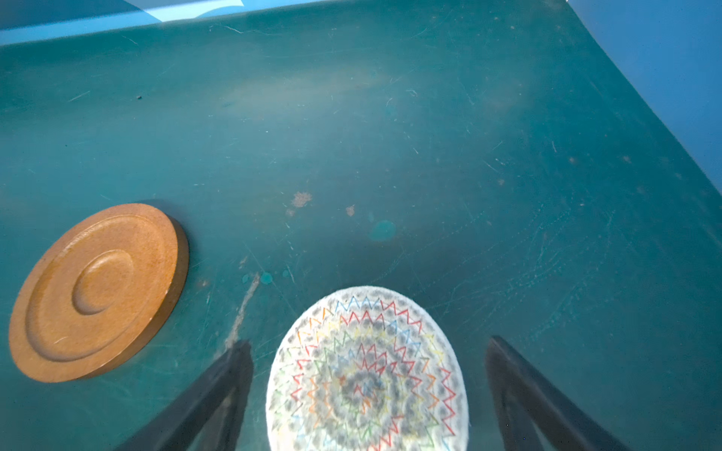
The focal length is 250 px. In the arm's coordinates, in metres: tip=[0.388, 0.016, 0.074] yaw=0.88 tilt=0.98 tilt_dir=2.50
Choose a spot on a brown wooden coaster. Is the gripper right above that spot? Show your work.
Brown wooden coaster: pixel (101, 288)
Where the gripper would land: (368, 355)
Gap right in the picture ≈ -0.182 m
Gap up in the picture ≈ 0.039 m
Picture right, in the arm's axes = (cos(yaw), sin(yaw)) = (cos(0.88), sin(0.88)) = (0.637, 0.771)
Picture up, in the arm's axes = (-sin(yaw), cos(yaw)) = (-0.771, 0.637)
Move = gap right × picture right + gap up × picture up = -0.182 × (0.637, 0.771) + 0.039 × (-0.771, 0.637) = (-0.146, -0.115) m
Target = tip + move = (0.388, 0.016) + (-0.146, -0.115) = (0.242, -0.099) m
Distance to move = √((-0.146)² + (-0.115)²) = 0.186 m
Lined up (within 0.02 m)? 0.186 ≥ 0.02, so no
